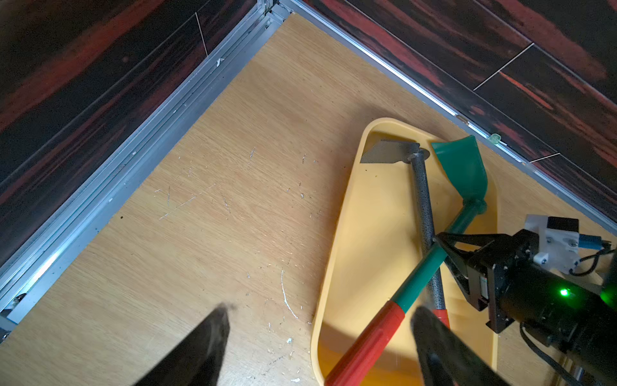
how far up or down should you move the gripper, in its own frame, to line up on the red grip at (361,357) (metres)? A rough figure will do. 0.16 down
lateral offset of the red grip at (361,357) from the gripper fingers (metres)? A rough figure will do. 0.05 to the right
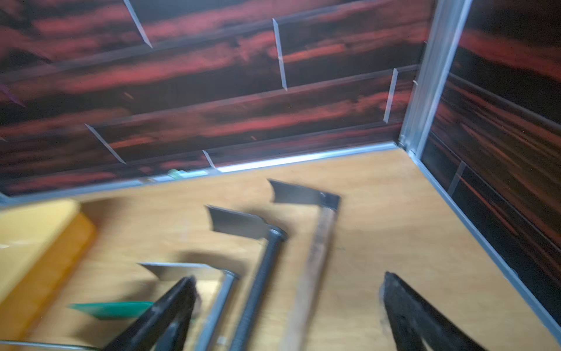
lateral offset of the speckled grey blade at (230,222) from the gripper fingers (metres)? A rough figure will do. 0.09 to the left
